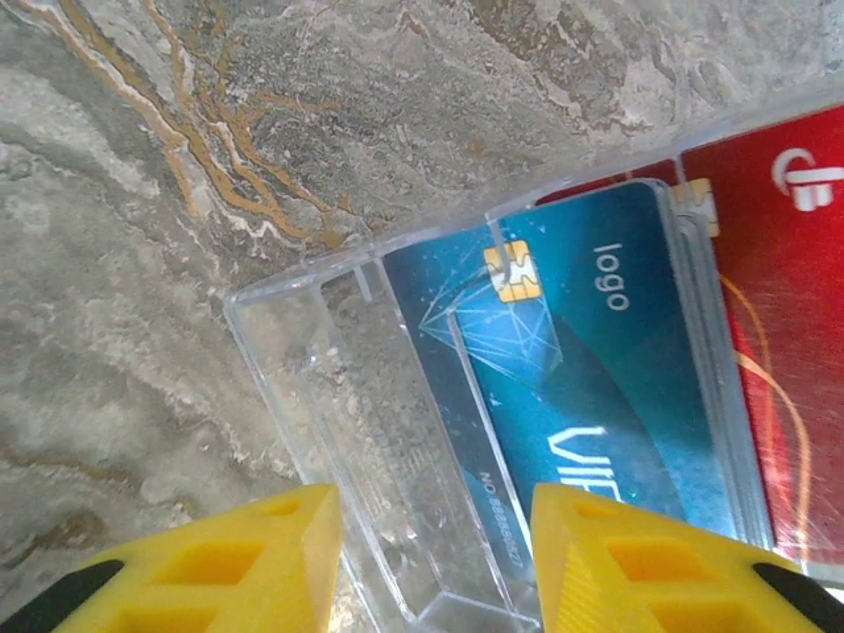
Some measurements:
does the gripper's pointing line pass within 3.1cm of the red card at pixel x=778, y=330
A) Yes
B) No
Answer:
B
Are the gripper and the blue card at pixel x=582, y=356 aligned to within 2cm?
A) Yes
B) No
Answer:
B
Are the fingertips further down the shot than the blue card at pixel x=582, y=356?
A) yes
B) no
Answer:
A
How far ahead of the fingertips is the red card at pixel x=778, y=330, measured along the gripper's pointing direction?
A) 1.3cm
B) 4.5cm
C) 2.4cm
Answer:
A
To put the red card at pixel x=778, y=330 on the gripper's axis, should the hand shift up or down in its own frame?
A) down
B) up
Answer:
B
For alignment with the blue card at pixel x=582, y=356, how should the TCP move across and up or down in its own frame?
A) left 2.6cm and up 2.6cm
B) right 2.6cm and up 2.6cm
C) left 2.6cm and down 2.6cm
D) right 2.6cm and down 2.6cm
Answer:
B
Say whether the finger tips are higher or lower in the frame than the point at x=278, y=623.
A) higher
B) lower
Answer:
A
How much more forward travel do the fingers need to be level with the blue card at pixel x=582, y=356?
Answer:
1.2cm
